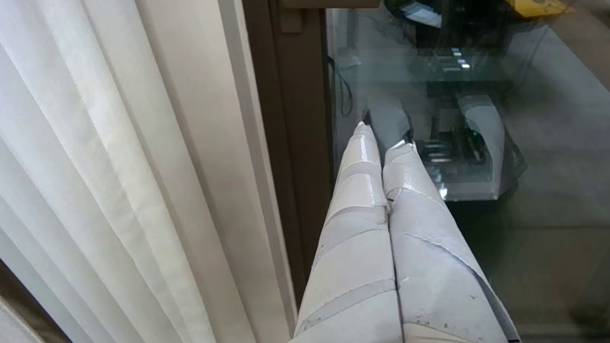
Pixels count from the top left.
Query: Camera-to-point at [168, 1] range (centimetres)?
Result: 42.8 cm.
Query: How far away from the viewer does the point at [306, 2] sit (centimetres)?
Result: 50.9 cm.
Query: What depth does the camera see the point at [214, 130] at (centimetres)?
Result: 52.9 cm.
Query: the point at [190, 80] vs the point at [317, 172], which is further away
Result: The point at [317, 172].
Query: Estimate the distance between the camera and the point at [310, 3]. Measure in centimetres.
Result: 50.9 cm.
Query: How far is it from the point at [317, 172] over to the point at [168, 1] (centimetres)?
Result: 34.4 cm.
